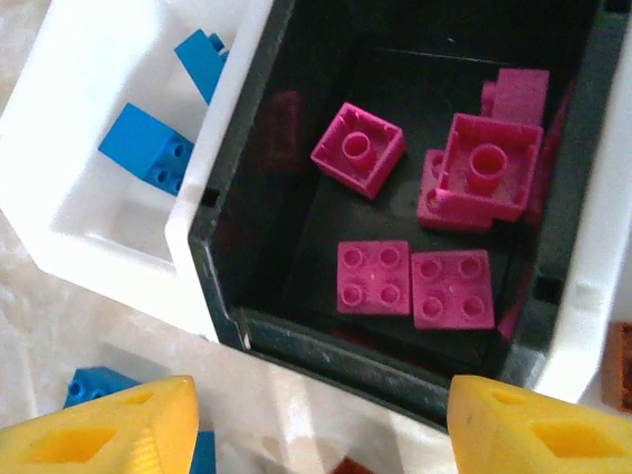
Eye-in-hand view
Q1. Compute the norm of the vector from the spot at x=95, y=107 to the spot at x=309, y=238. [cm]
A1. approximately 13.7 centimeters

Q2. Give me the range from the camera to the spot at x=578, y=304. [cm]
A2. approximately 11.5 centimeters

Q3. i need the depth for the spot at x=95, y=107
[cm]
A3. approximately 23.8 centimeters

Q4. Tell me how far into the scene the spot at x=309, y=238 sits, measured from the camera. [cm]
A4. approximately 22.4 centimeters

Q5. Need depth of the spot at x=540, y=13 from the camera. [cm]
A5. approximately 17.0 centimeters

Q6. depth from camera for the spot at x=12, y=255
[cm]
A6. approximately 29.3 centimeters

